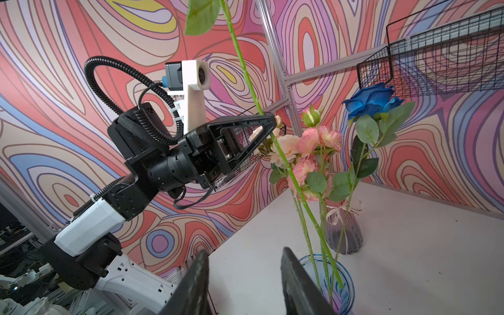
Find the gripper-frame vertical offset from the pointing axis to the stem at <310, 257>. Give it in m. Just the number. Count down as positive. +0.217
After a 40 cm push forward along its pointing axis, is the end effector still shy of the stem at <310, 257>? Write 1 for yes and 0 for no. 0
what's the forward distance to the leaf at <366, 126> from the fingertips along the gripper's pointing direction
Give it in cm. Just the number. 19.3
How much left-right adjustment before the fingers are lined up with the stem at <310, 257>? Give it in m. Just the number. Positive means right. +0.132
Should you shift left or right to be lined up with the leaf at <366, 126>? right
